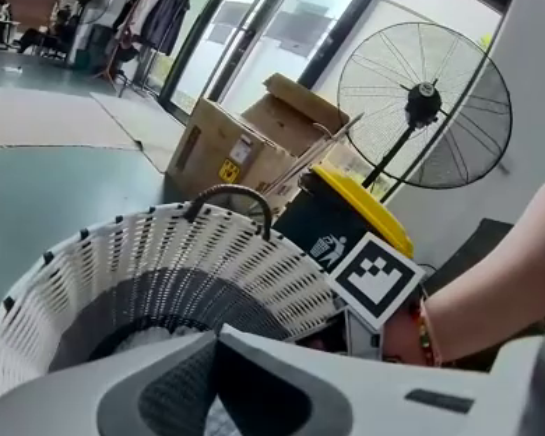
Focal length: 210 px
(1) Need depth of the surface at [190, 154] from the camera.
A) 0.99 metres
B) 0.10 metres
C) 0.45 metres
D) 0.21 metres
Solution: A) 0.99 metres
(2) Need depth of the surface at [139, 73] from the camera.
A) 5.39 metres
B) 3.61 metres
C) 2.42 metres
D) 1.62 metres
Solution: C) 2.42 metres
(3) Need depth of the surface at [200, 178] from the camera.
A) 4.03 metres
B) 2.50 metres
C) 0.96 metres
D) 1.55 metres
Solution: C) 0.96 metres
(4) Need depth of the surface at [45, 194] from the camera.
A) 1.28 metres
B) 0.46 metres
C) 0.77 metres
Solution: B) 0.46 metres
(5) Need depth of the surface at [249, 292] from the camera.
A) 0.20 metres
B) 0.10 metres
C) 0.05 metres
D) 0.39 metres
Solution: D) 0.39 metres
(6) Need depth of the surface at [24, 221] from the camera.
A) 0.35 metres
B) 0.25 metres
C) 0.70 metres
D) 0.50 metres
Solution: A) 0.35 metres
